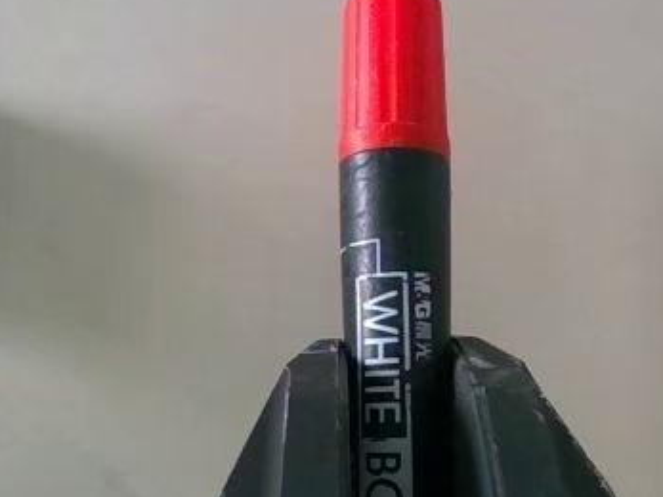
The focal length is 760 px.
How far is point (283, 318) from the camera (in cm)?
14.7
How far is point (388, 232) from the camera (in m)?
0.109
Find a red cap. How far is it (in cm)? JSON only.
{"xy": [394, 102], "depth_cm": 11.0}
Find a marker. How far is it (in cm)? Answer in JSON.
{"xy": [394, 150], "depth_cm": 10.9}
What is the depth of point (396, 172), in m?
0.109
